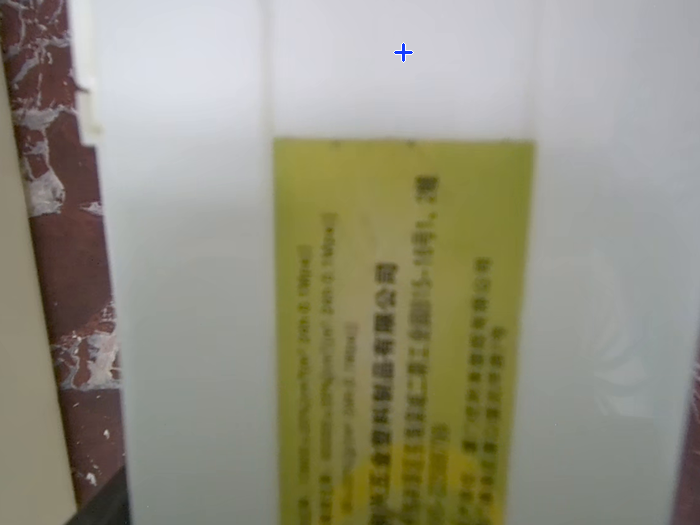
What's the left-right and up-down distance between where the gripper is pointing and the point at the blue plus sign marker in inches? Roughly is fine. right 0 inches, up 3 inches
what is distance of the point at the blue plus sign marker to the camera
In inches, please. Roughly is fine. about 2 inches
